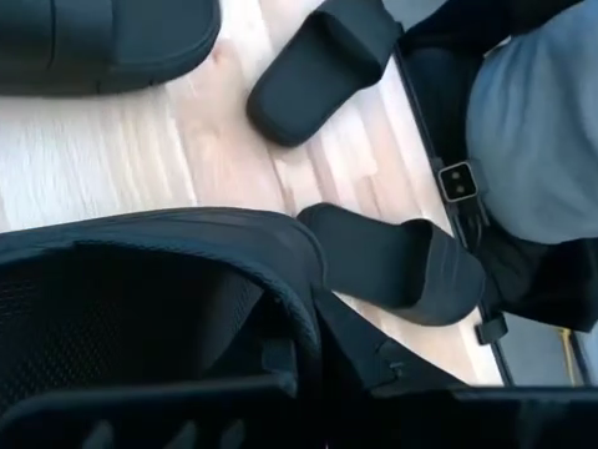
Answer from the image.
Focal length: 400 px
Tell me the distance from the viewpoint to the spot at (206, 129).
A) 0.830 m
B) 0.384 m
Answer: B
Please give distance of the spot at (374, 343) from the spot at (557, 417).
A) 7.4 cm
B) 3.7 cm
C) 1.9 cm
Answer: B
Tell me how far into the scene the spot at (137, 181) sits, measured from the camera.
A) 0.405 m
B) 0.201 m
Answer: B
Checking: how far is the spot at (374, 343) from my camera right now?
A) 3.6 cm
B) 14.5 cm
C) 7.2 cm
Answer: C
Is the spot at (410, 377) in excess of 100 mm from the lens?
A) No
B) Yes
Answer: A
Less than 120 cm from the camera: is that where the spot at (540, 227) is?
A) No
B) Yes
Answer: B
